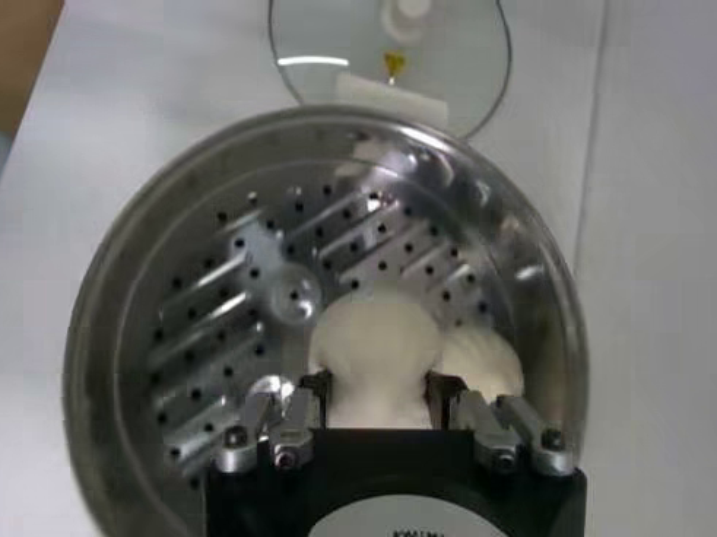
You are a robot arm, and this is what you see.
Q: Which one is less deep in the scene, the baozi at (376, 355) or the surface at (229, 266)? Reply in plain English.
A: The baozi at (376, 355) sits closer.
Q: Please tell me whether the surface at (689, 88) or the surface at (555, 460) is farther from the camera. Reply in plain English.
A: The surface at (689, 88) sits farther back.
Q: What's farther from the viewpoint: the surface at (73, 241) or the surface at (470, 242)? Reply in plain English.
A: It's the surface at (73, 241).
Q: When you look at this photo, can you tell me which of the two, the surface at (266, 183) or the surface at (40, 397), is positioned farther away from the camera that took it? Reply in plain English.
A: The surface at (40, 397).
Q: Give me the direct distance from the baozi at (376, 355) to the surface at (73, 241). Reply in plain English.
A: roughly 35.4 centimetres
